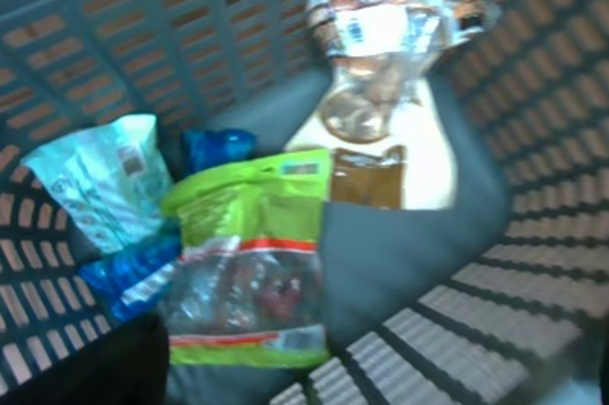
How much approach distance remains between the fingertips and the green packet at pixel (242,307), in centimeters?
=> Ignoring sideways offset, the green packet at pixel (242,307) is ahead of the fingertips along the approach axis by 25.3 centimeters.
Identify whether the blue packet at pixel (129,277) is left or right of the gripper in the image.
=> To line up with the blue packet at pixel (129,277), the gripper must shift left.
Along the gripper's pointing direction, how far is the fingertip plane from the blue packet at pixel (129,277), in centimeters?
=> Along the tool axis, the blue packet at pixel (129,277) sits beyond the tool tip by 24.9 centimeters.
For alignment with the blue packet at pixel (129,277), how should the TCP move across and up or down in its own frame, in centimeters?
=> Aligning the claw with the blue packet at pixel (129,277) in the gripper's frame takes 20.2 centimeters left and 18.7 centimeters down.
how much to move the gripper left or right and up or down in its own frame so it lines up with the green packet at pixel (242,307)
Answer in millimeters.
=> The alignment correction needed for the green packet at pixel (242,307) in the tool frame is 115 millimeters left and 222 millimeters down.
